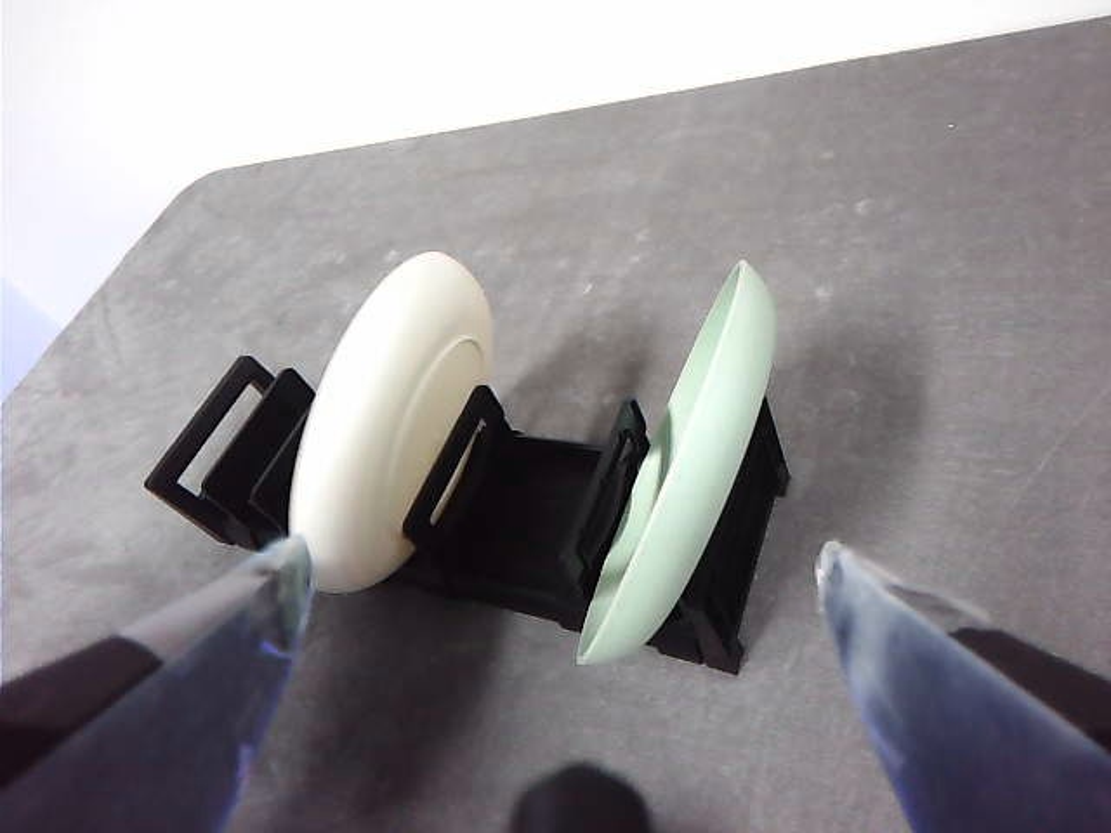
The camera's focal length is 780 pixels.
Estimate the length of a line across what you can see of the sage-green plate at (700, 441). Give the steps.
Physical span ≈ 16.2 cm
Edge pixels: (610, 660), (763, 286)
Span in the image = √((763 - 610)² + (660 - 286)²) = 404 px
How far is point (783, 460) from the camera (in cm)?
43.7
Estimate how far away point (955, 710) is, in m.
0.097
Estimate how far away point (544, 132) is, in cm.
78.9
